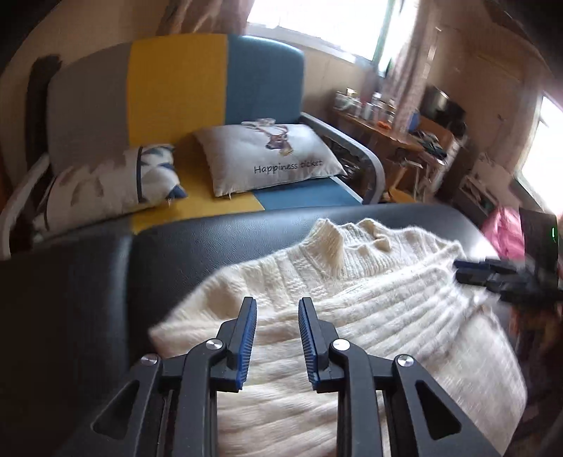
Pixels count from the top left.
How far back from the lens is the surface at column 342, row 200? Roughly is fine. It's roughly 74 cm from the lens.
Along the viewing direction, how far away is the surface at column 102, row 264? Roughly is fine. Around 20 cm.
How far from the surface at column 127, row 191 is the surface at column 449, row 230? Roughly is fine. Roughly 82 cm in a straight line.
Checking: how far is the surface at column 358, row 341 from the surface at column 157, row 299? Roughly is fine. They're about 19 cm apart.
